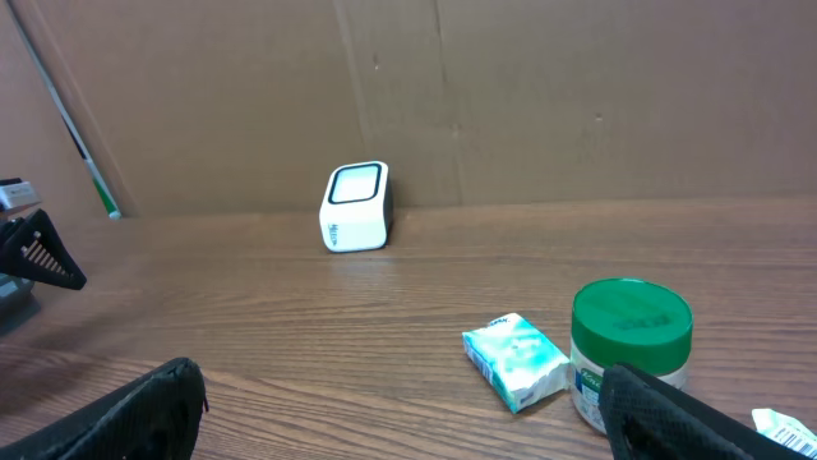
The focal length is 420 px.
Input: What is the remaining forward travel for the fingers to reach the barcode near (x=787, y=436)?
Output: Roughly 78 mm ahead of the tips.
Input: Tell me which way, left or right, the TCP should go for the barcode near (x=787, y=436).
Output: Hmm, right.
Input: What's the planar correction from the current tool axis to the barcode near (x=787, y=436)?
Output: Move 196 mm right and 114 mm down.
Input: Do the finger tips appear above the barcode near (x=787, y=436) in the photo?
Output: Yes.
